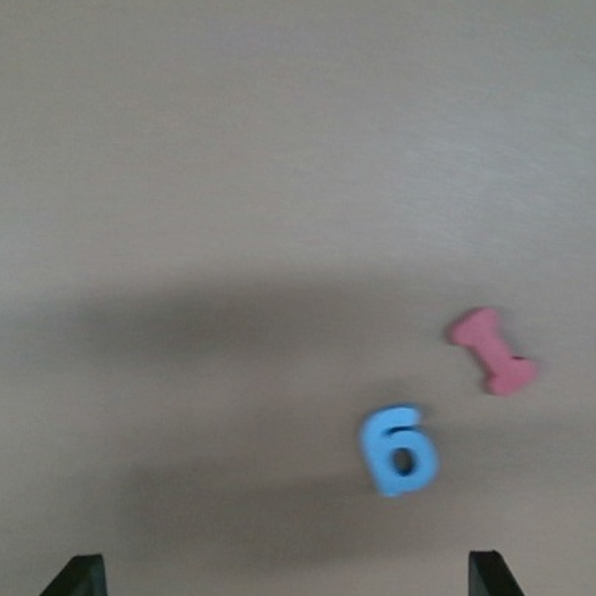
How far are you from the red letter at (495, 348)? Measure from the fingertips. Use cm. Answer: 10.8cm
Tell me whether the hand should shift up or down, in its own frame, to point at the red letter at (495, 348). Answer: up
